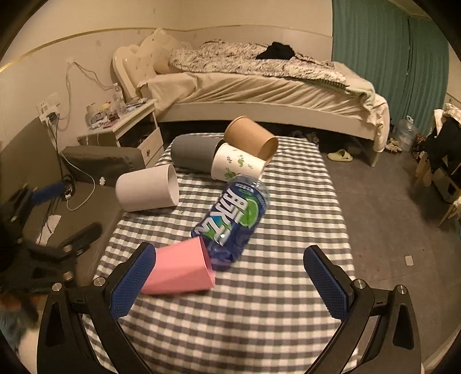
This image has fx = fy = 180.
Question: If the only one of the white cup located at column 147, row 190 and the pink faceted cup located at column 181, row 272 left unmoved is the one nearest the lens, is the pink faceted cup located at column 181, row 272 left unmoved?
a. yes
b. no
Answer: a.

Question: For an observer way out past the grey cup located at column 193, row 154 and the pink faceted cup located at column 181, row 272, facing the camera, which would be the background object, the grey cup located at column 193, row 154 or the pink faceted cup located at column 181, row 272?
a. the pink faceted cup
b. the grey cup
Answer: a.

Question: To centre the white cup located at column 147, row 190 by extending the frame, which side should I extend, right or left?
a. left
b. right
Answer: a.

Question: Which way does the brown paper cup located at column 249, row 137 slide in the picture if it's pulled away from the white cup located at column 147, row 190, left or right?
a. left
b. right
Answer: b.

